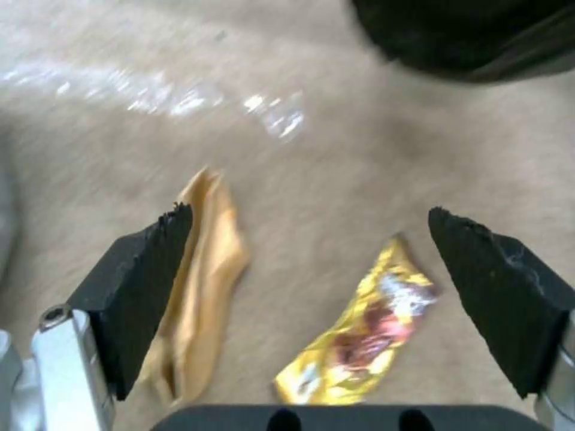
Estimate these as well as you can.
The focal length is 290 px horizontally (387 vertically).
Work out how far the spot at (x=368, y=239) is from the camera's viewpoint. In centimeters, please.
43.6 cm

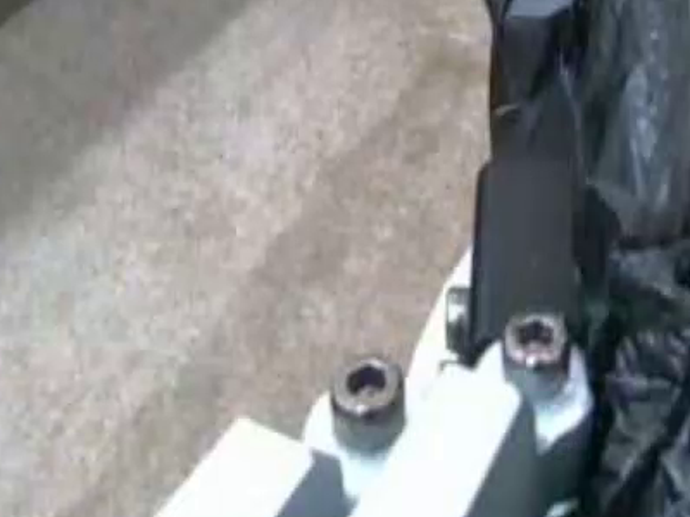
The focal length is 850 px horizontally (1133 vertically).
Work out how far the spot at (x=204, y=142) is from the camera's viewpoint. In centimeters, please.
63.0 cm

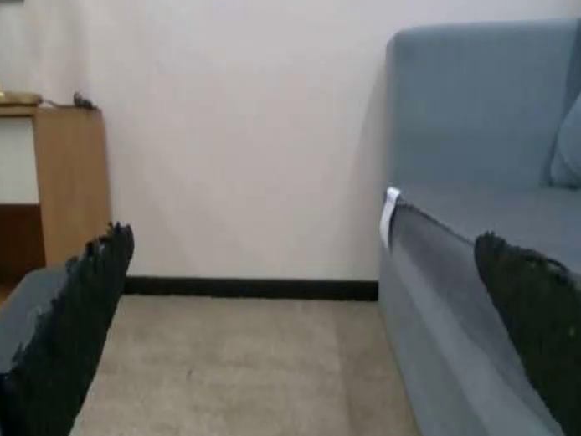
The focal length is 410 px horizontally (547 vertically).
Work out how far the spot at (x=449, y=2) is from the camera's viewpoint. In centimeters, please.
114.7 cm

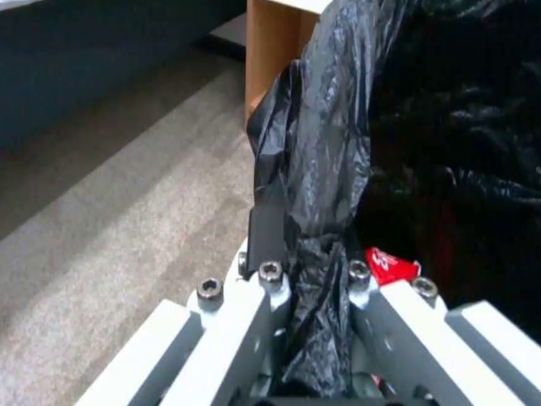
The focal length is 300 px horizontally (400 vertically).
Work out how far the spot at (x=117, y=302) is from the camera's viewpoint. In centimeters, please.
51.0 cm

